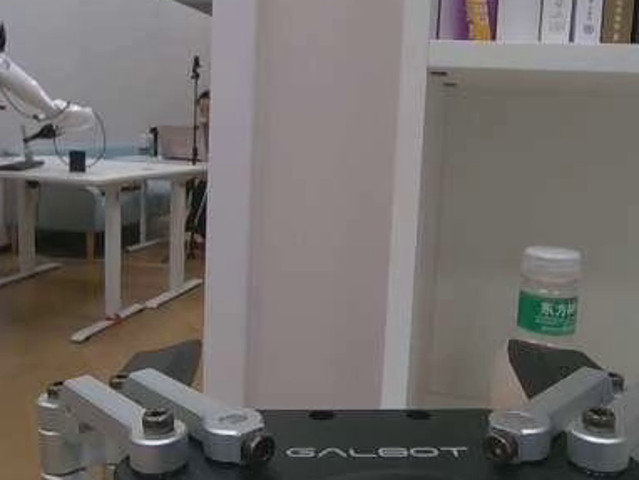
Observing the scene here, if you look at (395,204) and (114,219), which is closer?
(395,204)

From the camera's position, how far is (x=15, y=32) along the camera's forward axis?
14.649 feet

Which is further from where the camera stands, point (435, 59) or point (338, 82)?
point (338, 82)

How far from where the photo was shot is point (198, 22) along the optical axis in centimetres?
671.7

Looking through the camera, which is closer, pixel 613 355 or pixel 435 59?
pixel 435 59

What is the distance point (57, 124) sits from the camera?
9.400 ft

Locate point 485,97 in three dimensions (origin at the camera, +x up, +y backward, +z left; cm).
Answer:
(14.4, -65.8, -16.8)

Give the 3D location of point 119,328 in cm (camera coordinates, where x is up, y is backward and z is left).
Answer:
(-42.7, -322.2, 97.1)

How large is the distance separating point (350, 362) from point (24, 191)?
11.736 feet

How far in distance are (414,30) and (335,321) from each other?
400 mm

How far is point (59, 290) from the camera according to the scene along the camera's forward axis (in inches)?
150.66

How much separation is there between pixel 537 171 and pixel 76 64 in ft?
16.63

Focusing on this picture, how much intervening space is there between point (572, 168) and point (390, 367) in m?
0.31

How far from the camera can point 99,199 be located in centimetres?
443.6

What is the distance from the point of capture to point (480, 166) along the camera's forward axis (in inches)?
26.47

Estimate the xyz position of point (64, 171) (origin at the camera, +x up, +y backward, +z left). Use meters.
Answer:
(0.342, -3.241, 1.264)

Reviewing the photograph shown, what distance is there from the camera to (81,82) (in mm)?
5122

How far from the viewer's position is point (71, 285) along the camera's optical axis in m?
3.92

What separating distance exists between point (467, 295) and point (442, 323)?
41 millimetres

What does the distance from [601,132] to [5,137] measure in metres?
4.34

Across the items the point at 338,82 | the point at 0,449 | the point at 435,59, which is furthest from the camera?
the point at 0,449

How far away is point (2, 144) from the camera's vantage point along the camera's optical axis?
4234mm

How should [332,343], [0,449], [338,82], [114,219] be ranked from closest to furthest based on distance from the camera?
[338,82], [332,343], [0,449], [114,219]
